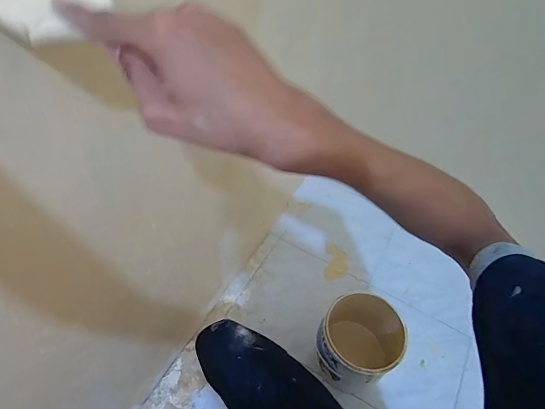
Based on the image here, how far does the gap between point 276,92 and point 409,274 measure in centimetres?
100.3

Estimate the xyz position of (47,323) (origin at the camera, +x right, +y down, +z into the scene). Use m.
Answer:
(-0.281, 0.149, 0.470)

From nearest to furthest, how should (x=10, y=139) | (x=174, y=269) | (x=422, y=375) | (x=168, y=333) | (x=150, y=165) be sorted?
(x=10, y=139) < (x=150, y=165) < (x=174, y=269) < (x=168, y=333) < (x=422, y=375)

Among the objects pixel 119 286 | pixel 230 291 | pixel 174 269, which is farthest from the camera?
pixel 230 291

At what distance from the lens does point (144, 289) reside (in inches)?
25.28

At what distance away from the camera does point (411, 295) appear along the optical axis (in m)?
1.076

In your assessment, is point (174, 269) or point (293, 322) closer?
point (174, 269)

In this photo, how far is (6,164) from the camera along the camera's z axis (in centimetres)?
32.5

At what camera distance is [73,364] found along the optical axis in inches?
22.60

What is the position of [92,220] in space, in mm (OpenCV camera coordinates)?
(-221, 20, 463)

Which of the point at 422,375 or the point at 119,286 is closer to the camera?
the point at 119,286

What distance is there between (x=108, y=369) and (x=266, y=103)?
651mm

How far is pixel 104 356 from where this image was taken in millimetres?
649

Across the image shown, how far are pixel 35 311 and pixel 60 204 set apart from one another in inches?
5.59

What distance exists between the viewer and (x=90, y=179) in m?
0.427

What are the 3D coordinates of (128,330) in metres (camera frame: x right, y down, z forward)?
(-0.260, 0.229, 0.680)

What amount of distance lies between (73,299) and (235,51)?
1.370 ft

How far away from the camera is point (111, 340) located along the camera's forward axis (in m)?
0.646

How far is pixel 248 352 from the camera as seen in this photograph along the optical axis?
0.697 m

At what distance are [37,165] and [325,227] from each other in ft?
3.034

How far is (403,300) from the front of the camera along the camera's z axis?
3.514 feet

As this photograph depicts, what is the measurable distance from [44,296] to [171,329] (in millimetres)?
429

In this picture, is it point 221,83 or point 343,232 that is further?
point 343,232
